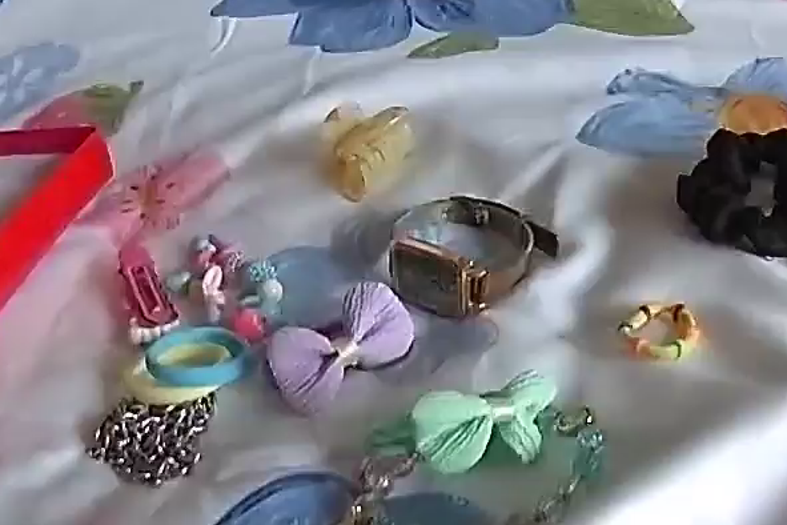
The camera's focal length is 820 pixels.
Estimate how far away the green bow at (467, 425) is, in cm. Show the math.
Real size: about 3.6 cm
Edge pixels: (411, 433), (539, 415)
Size in pixels = sqrt((539 - 411)^2 + (433 - 415)^2) = 129 px
Distance = focal length * real size / size in pixels = 820 * 3.6 / 129 = 22.9 cm
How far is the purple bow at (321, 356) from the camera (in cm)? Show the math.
Real size: about 4.9 cm
Edge pixels: (274, 385), (405, 307)
Size in pixels = sqrt((405 - 274)^2 + (385 - 307)^2) = 152 px
Distance = focal length * real size / size in pixels = 820 * 4.9 / 152 = 26.4 cm
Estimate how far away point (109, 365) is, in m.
0.28
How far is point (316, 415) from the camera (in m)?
0.25
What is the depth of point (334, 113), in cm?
35.6
